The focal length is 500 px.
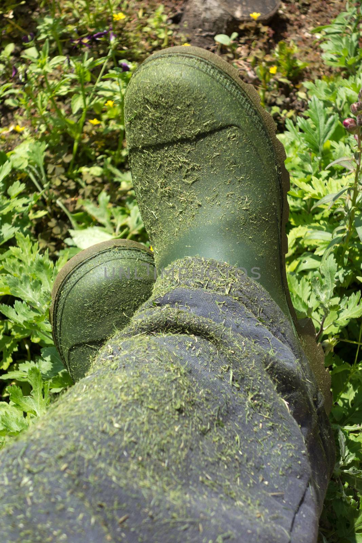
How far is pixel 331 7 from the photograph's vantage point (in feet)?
8.32

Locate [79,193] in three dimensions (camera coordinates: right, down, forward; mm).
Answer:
(-453, -348, 2225)

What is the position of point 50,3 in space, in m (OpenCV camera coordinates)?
(-0.69, -1.42, 2.64)

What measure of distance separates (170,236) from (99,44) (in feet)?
4.78

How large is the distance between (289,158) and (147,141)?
23.1 inches

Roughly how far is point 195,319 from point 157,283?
0.28m

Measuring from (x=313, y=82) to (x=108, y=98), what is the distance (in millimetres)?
978

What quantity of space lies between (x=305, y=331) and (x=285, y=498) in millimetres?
597

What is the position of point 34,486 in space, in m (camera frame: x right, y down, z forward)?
(-0.20, 0.30, 0.70)

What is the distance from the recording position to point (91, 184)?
88.2 inches

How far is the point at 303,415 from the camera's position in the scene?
1.08 meters

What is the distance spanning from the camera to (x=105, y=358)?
1011 millimetres

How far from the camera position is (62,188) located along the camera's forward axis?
87.8 inches

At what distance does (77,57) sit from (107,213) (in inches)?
34.1

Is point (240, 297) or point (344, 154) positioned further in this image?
point (344, 154)

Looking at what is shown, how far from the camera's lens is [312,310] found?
1553 millimetres

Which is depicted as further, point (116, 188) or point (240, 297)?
point (116, 188)

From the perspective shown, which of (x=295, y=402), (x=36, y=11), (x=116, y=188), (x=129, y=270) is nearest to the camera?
(x=295, y=402)

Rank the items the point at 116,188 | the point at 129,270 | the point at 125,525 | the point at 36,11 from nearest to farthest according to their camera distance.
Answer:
the point at 125,525 < the point at 129,270 < the point at 116,188 < the point at 36,11

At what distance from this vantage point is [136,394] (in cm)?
85

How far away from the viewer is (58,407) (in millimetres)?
854

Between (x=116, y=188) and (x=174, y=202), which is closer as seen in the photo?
(x=174, y=202)

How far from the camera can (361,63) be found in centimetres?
213
